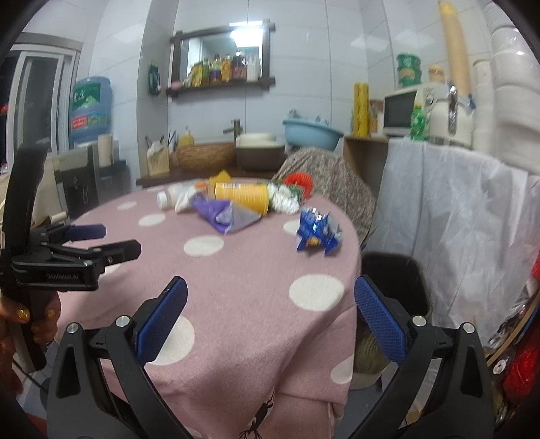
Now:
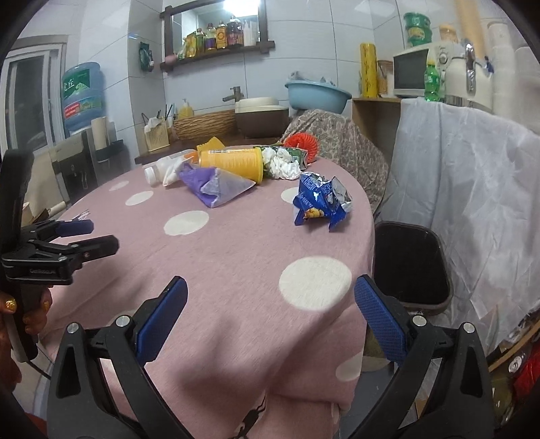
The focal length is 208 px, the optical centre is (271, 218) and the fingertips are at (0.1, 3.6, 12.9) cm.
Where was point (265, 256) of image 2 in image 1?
[276, 274]
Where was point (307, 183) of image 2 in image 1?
[307, 217]
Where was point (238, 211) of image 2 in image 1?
[248, 238]
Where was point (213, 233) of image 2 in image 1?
[230, 256]
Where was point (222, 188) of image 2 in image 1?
[235, 218]
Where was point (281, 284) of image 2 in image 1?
[291, 294]
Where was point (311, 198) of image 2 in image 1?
[312, 230]
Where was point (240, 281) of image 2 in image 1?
[257, 292]
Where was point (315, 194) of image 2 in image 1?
[314, 227]
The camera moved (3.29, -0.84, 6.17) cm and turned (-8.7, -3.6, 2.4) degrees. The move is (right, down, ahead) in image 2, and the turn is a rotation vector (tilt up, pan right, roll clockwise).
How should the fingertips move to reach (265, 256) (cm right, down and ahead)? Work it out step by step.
In image 1: (276, 274)
Lens distortion: small
With the camera's turn undone = (276, 274) rotated by (8.7, 3.6, -2.4) degrees = (290, 241)
Parallax in x = 290 - 265 = 25 px
Pixels from centre = 290 - 271 = 19 px
Depth = (focal length · move right - pixels from centre · move ahead) / parallax = (208 · 3.29 - 19 · 6.17) / 25 = (684.32 - 117.23) / 25 = 567.09 / 25 = 22.7 cm
Right of the camera = (x - centre x) · depth / focal length = (265 - 271) · 22.7 / 208 = -0.7 cm
Down from the camera = (y - centre y) · depth / focal length = (256 - 218) · 22.7 / 208 = 4.1 cm
From the fingertips = (right, down, depth) - fingertips = (-0.7, 4.1, 22.7) - (0.1, 3.6, 12.9) = (-0.8, 0.5, 9.8) cm
Would closing now pinch that exact spot? no
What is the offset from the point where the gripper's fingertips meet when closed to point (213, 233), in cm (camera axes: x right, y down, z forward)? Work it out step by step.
In image 1: (230, 256)
Lens distortion: small
With the camera's turn undone = (230, 256) rotated by (8.7, 3.6, -2.4) degrees = (245, 225)
Parallax in x = 245 - 213 = 32 px
Pixels from centre = 245 - 271 = -26 px
Depth = (focal length · move right - pixels from centre · move ahead) / parallax = (208 · 3.29 - (-26) · 6.17) / 32 = (684.32 - (-160.42)) / 32 = 844.74 / 32 = 26.4 cm
Right of the camera ≈ -7.5 cm
Down from the camera ≈ 2.0 cm
From the fingertips = (right, down, depth) - fingertips = (-7.5, 2.0, 26.4) - (0.1, 3.6, 12.9) = (-7.6, -1.6, 13.5) cm
Would closing now pinch that exact spot? no
